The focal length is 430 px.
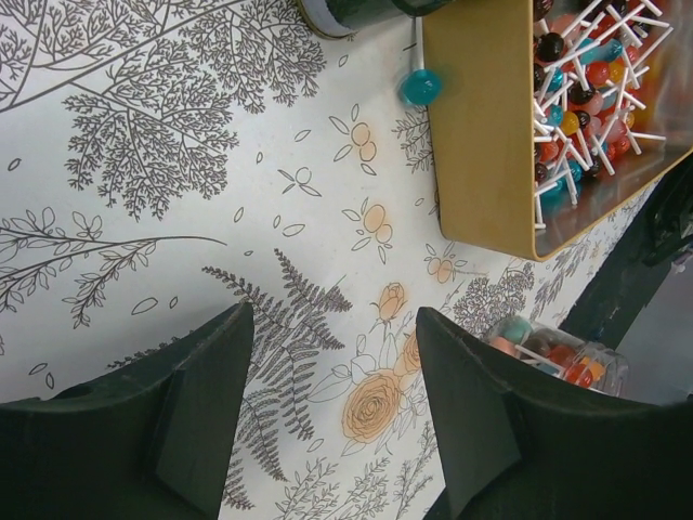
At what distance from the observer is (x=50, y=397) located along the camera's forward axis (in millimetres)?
128

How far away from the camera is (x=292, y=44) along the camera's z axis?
0.147 meters

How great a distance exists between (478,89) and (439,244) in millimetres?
79

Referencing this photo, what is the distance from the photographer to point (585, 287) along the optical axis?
33.9 centimetres

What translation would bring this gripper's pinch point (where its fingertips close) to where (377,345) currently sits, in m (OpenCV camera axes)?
(0.021, 0.022, 0.060)

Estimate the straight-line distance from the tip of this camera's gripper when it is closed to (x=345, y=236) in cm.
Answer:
4.4

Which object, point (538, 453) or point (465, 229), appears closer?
point (538, 453)

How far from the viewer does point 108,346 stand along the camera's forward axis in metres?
0.135

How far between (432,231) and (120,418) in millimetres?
176

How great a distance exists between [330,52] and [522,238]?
0.107 meters

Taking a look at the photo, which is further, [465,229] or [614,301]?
[614,301]

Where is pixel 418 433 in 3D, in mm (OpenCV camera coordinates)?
(47, 100, 249)

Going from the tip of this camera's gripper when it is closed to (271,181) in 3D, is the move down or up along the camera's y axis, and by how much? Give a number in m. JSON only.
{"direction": "up", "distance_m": 0.048}

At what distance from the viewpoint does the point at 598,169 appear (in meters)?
0.262

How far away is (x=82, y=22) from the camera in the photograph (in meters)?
0.111

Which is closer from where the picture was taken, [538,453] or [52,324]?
[538,453]

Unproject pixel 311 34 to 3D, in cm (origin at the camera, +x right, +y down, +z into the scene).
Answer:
(-0.9, -8.2, 15.0)

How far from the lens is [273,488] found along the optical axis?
0.192 meters

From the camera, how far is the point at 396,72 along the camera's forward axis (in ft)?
0.577

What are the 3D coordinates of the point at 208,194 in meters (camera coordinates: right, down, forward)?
(-0.043, -0.023, 0.142)

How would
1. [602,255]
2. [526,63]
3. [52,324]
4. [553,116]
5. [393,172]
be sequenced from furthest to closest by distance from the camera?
1. [602,255]
2. [553,116]
3. [393,172]
4. [526,63]
5. [52,324]

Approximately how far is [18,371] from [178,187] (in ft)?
0.231

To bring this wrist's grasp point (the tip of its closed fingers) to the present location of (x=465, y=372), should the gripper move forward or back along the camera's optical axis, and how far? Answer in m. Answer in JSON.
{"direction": "back", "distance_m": 0.055}

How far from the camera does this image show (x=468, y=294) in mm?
244

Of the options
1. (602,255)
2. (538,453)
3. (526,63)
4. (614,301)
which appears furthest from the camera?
(614,301)

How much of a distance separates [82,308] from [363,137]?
11.9 centimetres

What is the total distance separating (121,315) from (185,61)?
8.2cm
